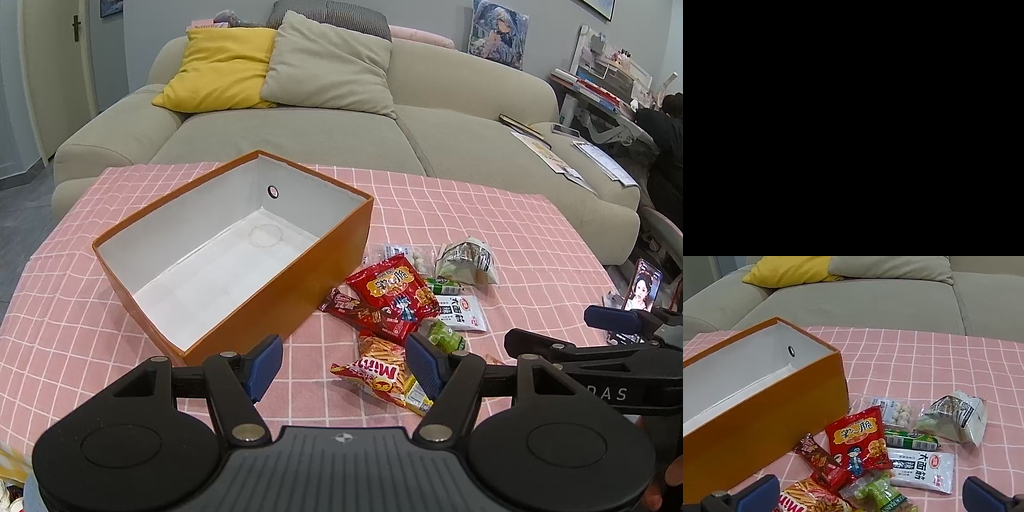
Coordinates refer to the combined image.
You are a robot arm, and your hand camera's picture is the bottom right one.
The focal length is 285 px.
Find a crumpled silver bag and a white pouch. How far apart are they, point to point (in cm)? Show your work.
Crumpled silver bag: at (953, 416), depth ≈ 37.2 cm
White pouch: at (924, 465), depth ≈ 35.7 cm
Difference in the image plane ≈ 7.6 cm
Depth difference = 37.2 - 35.7 = 1.5 cm
Straight-line distance = √(difference in the image plane² + depth difference²) = √(7.6² + 1.5²) = 7.7 cm
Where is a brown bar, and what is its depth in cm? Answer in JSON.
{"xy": [821, 461], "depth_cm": 34.7}
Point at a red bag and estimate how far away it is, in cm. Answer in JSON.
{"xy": [858, 444], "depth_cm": 36.3}
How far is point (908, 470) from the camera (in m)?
0.353
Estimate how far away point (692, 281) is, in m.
2.140
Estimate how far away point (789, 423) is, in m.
0.379
